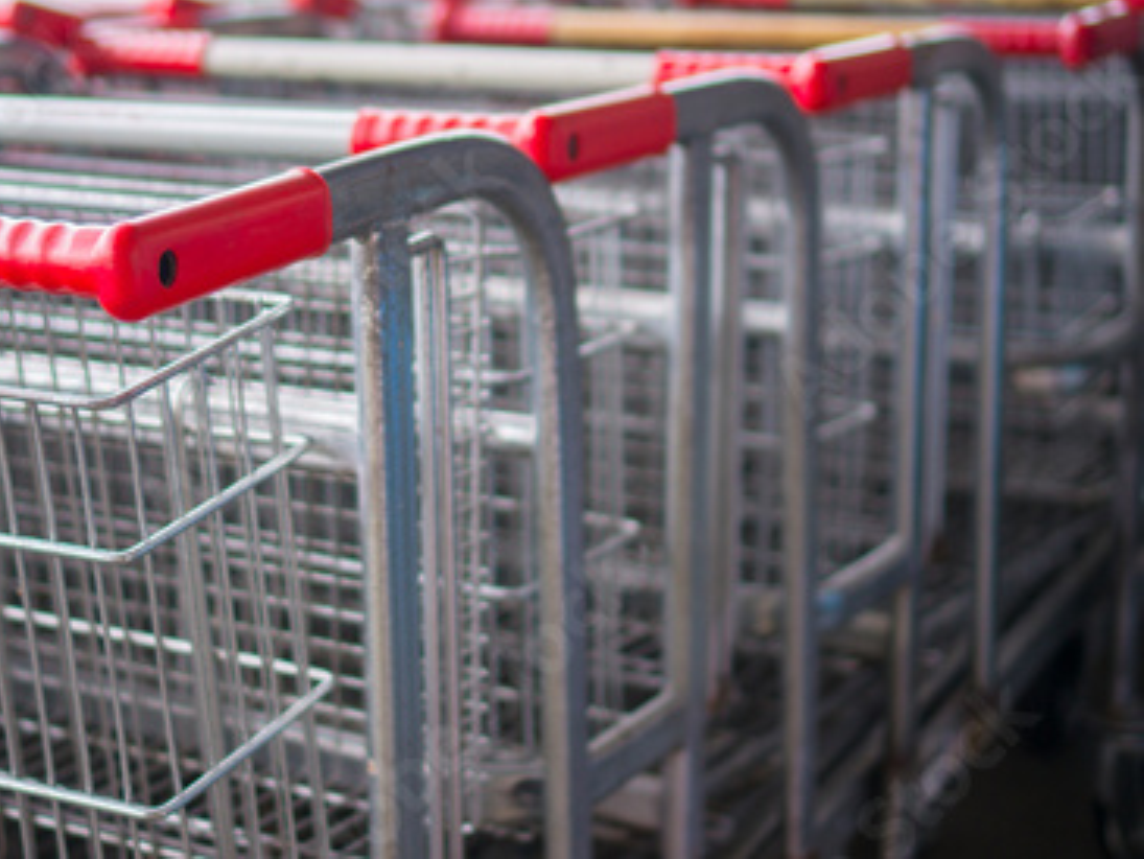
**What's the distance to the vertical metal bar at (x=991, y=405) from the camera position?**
1.93m

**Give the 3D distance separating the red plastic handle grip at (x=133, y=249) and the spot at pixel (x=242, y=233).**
0.07m

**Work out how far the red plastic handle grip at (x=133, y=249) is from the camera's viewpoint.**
1.20m

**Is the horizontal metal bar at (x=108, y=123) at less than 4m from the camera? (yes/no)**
yes

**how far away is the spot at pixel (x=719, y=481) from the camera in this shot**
1.64m

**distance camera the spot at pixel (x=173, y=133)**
1.52m

